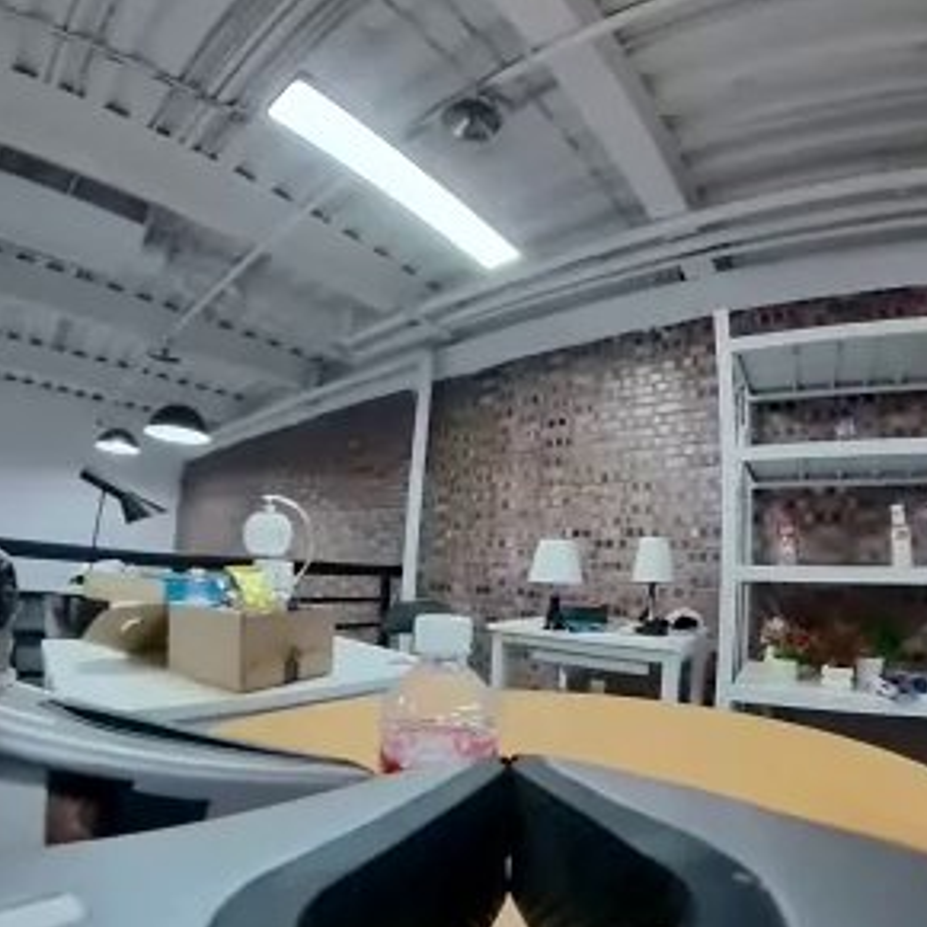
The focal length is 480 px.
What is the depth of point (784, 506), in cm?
205.2
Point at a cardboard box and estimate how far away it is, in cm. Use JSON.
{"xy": [234, 650], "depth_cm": 77.3}
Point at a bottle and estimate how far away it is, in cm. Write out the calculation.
Pixel: (442, 708)
Edge pixels: (385, 695), (487, 687)
Size in pixels = sqrt((487 - 385)^2 + (695 - 687)^2) = 102 px
Actual size: about 5.1 cm
Distance from the camera = focal length * actual size / size in pixels = 480 * 5.1 / 102 = 24.0 cm
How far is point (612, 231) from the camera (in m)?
2.602
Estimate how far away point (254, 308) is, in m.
3.545
